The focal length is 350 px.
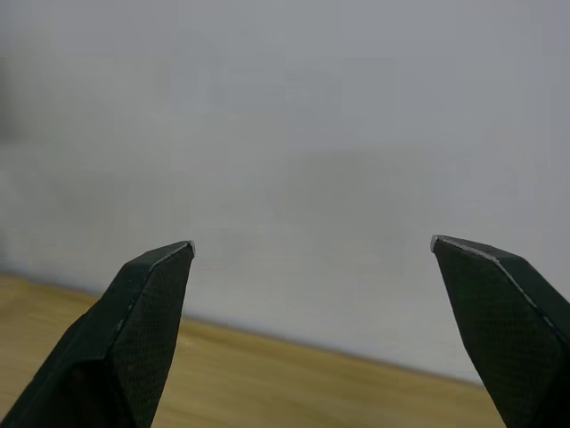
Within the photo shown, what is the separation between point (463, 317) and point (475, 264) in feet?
0.050

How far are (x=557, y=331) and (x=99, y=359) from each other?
0.075 m

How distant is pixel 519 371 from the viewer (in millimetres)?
64

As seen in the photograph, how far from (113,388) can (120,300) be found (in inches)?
0.59

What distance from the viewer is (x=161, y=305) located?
7.7 cm

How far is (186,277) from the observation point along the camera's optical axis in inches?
3.89

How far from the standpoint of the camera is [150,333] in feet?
0.228

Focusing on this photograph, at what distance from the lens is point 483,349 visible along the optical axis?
0.249ft

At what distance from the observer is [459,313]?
0.289 feet

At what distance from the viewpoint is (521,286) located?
66 mm

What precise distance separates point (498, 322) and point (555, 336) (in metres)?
0.014

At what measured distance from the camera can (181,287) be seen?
0.309 ft

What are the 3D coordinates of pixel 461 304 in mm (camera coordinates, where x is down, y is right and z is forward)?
(23, 45, 86)

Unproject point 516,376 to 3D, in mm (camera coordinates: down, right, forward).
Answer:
(31, 44, 65)

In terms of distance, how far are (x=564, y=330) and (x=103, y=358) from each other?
7.6 cm

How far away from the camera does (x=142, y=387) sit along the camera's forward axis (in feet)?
0.217

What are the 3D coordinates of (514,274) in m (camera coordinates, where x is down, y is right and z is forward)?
(0.012, 0.046, 0.069)
